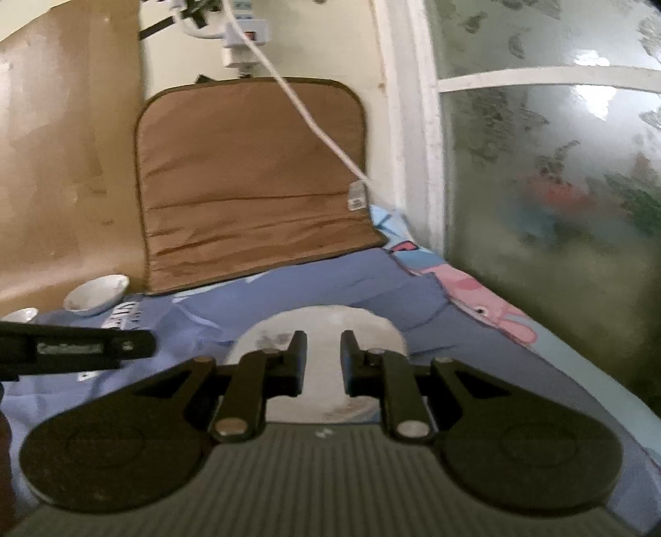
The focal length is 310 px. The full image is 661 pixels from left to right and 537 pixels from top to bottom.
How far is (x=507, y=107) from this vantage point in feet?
0.940

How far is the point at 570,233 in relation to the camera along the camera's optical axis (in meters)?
0.264

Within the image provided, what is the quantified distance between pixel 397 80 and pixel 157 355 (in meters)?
0.490

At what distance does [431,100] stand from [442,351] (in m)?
0.387

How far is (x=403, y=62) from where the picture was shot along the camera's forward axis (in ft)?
1.291

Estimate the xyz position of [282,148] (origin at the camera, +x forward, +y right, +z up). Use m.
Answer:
(0.417, -0.063, 0.176)

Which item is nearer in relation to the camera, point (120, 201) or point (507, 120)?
point (507, 120)

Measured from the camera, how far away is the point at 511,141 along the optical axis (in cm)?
30.3

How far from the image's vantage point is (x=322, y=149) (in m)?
0.437

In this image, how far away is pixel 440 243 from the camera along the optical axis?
50.6 cm

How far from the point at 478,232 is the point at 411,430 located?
1.458 feet

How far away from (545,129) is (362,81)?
30.0cm

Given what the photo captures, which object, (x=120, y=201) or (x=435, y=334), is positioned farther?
(x=120, y=201)

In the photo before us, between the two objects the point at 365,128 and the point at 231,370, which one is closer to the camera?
the point at 231,370

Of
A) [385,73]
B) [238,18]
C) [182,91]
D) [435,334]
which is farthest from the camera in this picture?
[385,73]

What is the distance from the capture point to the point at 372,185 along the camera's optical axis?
499mm

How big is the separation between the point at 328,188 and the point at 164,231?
0.259 meters

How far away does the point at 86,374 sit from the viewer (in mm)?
201

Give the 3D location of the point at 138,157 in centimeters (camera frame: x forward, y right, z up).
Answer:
(36.0, -27.1, 16.1)

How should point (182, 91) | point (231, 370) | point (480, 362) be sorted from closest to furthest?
point (231, 370) < point (480, 362) < point (182, 91)

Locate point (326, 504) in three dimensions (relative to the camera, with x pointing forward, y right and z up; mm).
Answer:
(37, 0, -36)

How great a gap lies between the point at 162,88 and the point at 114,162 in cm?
13.1

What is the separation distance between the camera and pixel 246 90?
368 mm
